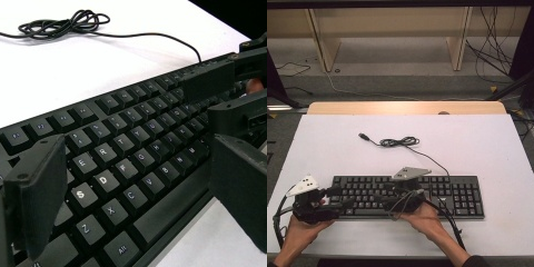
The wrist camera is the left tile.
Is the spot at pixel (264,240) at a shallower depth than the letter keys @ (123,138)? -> Yes
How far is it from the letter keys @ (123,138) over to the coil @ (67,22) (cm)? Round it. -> 20 cm
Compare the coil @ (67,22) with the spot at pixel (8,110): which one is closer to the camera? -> The spot at pixel (8,110)
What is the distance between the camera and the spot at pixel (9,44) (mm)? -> 261 mm
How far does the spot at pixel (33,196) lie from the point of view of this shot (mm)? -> 70 mm
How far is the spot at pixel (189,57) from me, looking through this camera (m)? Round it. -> 0.38 m
